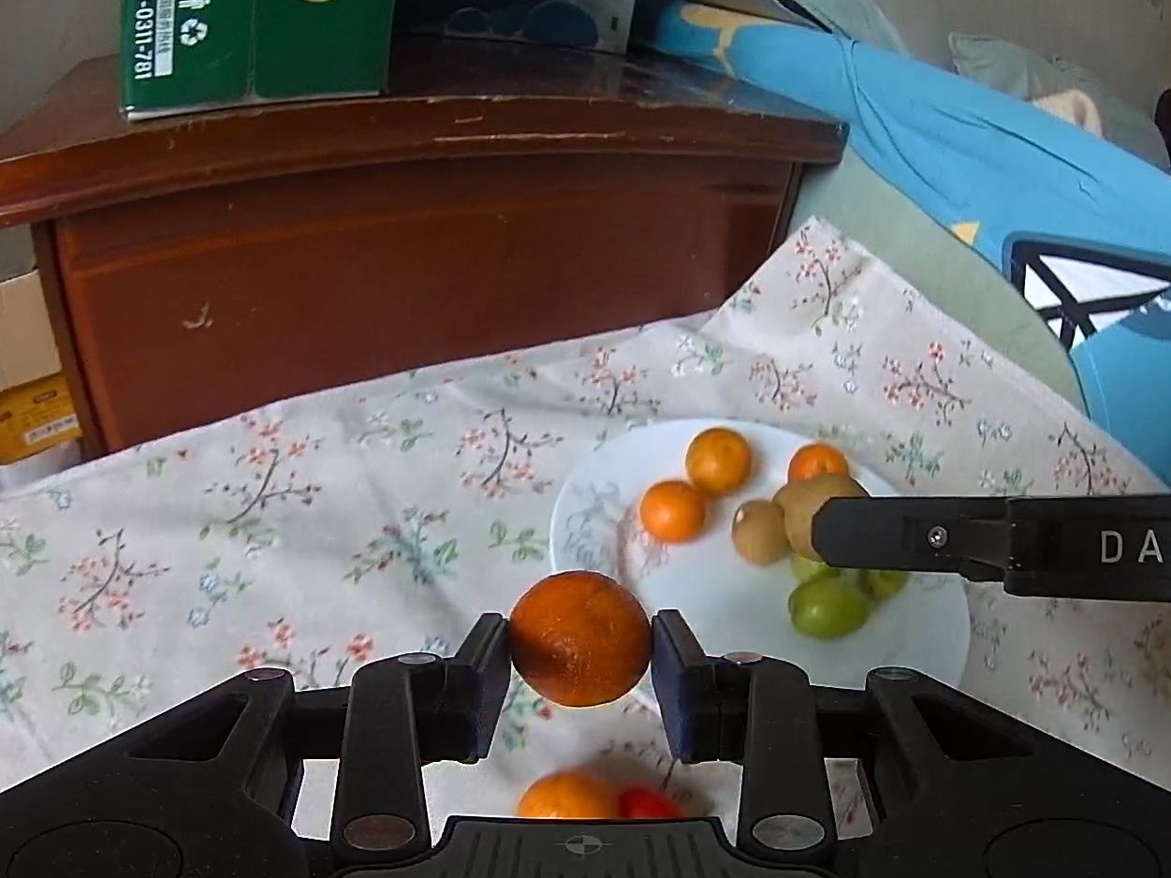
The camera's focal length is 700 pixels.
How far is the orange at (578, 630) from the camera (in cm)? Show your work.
Real size ≈ 3.0 cm
Edge pixels: (571, 571), (588, 705)
Size in the image = √((588 − 571)² + (705 − 571)²) = 135 px
Distance = focal length × real size ÷ size in the image = 700 × 3.0 ÷ 135 = 15.6 cm
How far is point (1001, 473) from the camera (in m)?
0.366
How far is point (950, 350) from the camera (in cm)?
37.1
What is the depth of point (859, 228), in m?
0.428
